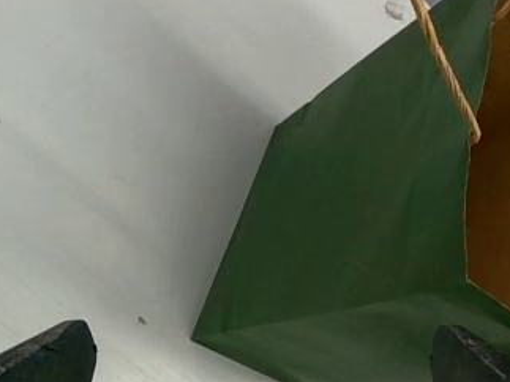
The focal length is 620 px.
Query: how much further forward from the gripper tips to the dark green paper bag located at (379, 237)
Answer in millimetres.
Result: 126 mm.
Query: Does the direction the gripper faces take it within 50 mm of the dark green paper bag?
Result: No.
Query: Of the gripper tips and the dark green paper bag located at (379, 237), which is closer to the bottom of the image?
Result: The gripper tips.
